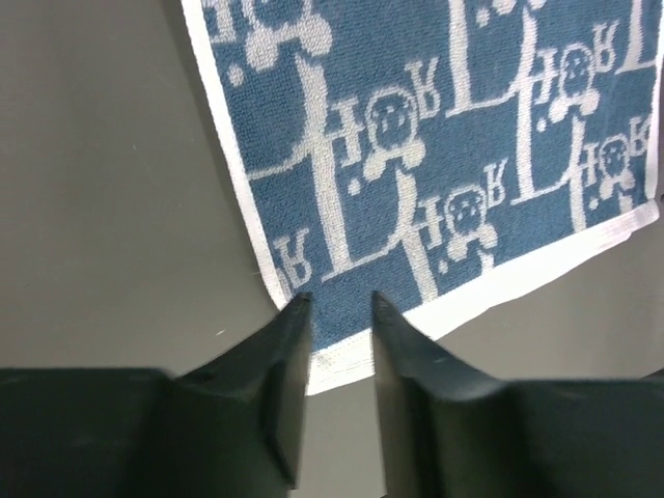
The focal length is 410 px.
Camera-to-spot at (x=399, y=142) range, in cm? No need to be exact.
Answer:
19 centimetres
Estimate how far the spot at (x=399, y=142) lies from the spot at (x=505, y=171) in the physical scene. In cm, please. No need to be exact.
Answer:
7 centimetres
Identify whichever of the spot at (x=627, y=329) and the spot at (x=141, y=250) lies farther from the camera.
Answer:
the spot at (x=627, y=329)
